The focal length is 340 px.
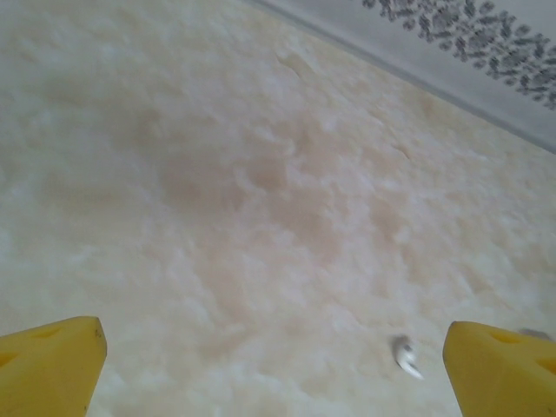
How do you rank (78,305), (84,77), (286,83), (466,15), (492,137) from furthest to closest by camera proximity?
1. (492,137)
2. (466,15)
3. (286,83)
4. (84,77)
5. (78,305)

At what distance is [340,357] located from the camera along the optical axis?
27.7 cm

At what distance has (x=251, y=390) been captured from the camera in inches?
9.53

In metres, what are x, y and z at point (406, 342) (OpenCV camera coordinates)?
(0.121, 0.119, 0.307)

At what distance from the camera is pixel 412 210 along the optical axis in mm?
367

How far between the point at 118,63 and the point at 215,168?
0.397 feet

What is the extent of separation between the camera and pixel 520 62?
1.453ft

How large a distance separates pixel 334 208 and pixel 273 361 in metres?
0.15

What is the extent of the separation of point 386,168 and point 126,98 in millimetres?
266

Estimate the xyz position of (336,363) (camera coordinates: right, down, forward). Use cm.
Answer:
(5.2, 12.3, 27.4)

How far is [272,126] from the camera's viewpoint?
1.085 ft

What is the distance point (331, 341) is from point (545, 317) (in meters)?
0.29

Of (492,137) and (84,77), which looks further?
(492,137)

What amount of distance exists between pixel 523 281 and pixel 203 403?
388mm

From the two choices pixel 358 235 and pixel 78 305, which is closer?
pixel 78 305

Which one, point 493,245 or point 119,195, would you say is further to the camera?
point 493,245

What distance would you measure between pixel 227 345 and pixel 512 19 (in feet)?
1.55

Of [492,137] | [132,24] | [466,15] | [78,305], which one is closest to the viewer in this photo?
[78,305]

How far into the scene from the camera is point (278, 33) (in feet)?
1.24

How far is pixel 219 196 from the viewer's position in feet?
0.93

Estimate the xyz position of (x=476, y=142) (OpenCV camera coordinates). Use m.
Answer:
(0.278, -0.094, 0.461)

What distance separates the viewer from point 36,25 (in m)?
0.27

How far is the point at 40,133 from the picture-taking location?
24.5 cm
